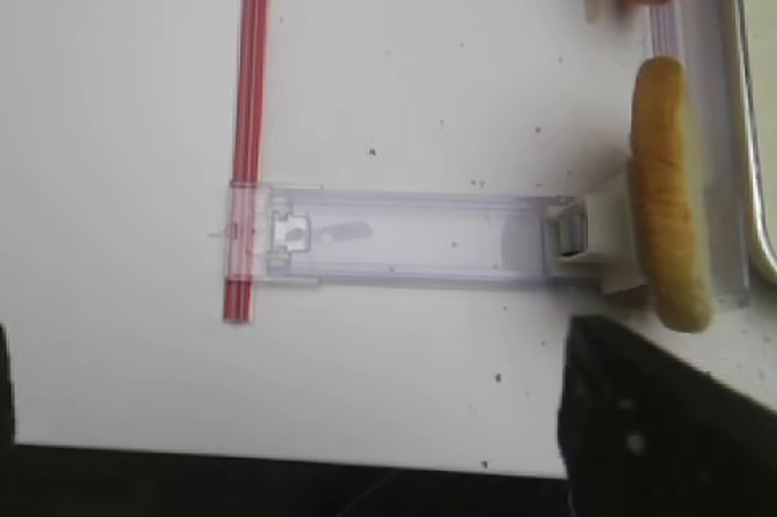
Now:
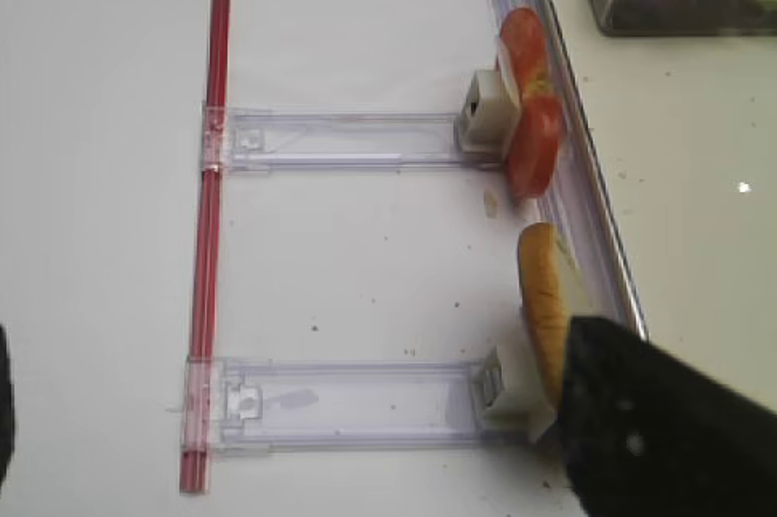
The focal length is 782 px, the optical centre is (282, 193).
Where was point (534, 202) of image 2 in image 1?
[647, 8]
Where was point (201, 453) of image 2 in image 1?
[245, 283]
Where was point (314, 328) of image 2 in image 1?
[372, 152]
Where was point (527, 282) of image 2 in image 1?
[643, 142]
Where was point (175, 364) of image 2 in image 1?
[216, 186]
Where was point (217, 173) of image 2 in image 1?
out of view
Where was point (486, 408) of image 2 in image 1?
[561, 257]
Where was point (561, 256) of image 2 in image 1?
[689, 113]
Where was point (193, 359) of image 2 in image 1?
[236, 184]
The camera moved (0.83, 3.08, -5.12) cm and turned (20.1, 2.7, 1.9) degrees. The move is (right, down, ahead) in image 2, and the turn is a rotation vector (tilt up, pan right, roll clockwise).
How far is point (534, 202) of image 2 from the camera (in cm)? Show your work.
Match in image 1: (647, 8)
Lens distortion: small
Corrected for the turn = (647, 8) rotated by (-20.1, -2.7, -1.9) degrees = (594, 276)
Disparity in y = 276 - 202 = 74 px
Pixels from centre = 276 - 193 = 83 px
Depth = (focal length * move down - pixels from centre * move ahead) / disparity = (782 * 3.08 - 83 * (-5.12)) / 74 = (2408.56 - (-424.96)) / 74 = 2833.52 / 74 = 38.3 cm
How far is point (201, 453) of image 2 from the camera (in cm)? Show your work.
Match in image 1: (245, 283)
Lens distortion: small
Corrected for the turn = (245, 283) rotated by (-20.1, -2.7, -1.9) degrees = (210, 589)
Disparity in y = 589 - 453 = 136 px
Pixels from centre = 589 - 193 = 396 px
Depth = (focal length * move down - pixels from centre * move ahead) / disparity = (782 * 3.08 - 396 * (-5.12)) / 136 = (2408.56 - (-2027.52)) / 136 = 4436.08 / 136 = 32.6 cm
